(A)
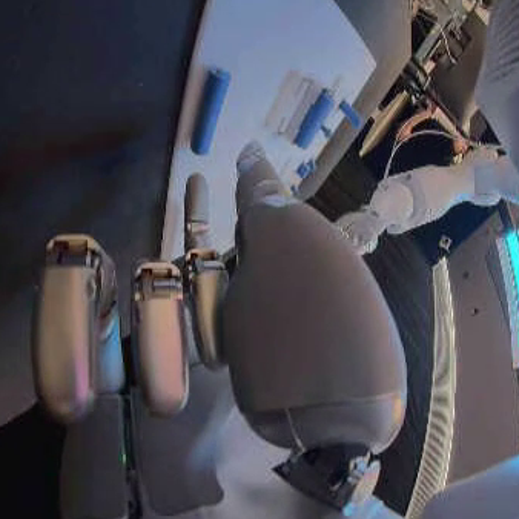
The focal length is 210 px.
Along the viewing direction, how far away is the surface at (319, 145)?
Roughly 15.1 inches
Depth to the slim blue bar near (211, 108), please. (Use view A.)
Roughly 4.3 inches
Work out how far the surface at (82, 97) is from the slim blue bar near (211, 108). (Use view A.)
Roughly 2.9 inches
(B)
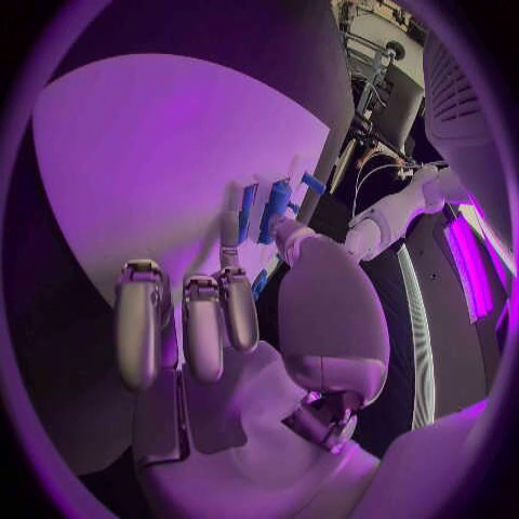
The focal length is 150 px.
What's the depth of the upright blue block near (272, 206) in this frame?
Roughly 5.7 inches
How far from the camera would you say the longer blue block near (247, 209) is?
Roughly 4.9 inches
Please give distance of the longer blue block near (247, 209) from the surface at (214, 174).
Roughly 1.6 inches
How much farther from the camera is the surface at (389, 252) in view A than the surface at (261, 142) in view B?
68.0 inches
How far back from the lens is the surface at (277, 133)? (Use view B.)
Roughly 4.9 inches
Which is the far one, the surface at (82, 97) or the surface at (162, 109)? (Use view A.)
The surface at (162, 109)
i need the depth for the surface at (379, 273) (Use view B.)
Roughly 60.3 inches
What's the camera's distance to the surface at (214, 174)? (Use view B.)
Roughly 3.7 inches
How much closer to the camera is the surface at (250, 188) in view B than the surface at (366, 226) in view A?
12.3 inches
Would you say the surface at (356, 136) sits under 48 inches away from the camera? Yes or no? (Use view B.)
Yes
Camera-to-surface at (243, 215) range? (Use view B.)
Roughly 5.1 inches
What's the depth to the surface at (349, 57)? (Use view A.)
Roughly 8.2 inches
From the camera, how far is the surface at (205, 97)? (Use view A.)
Roughly 4.2 inches
